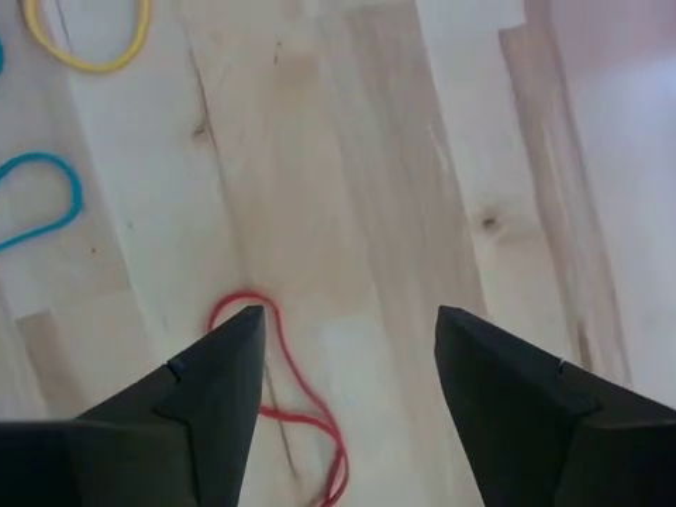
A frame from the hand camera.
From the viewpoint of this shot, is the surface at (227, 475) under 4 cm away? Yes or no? No.
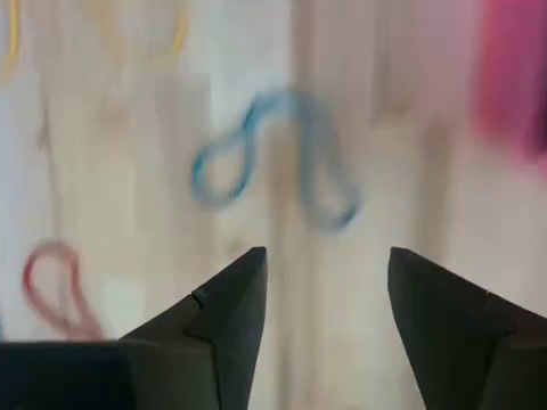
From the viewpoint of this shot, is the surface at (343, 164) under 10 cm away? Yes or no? No.
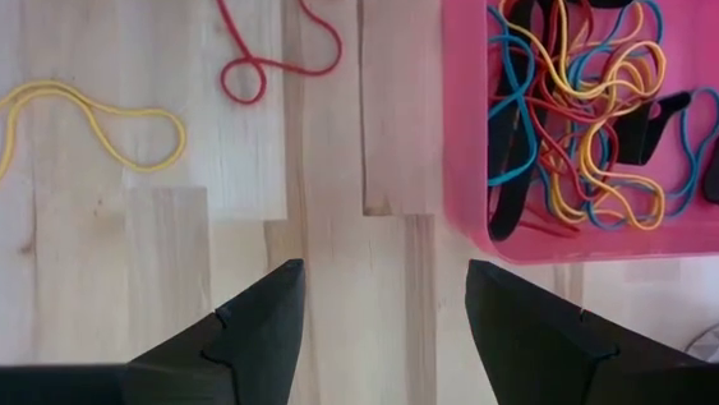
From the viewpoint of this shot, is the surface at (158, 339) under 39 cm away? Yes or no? Yes.
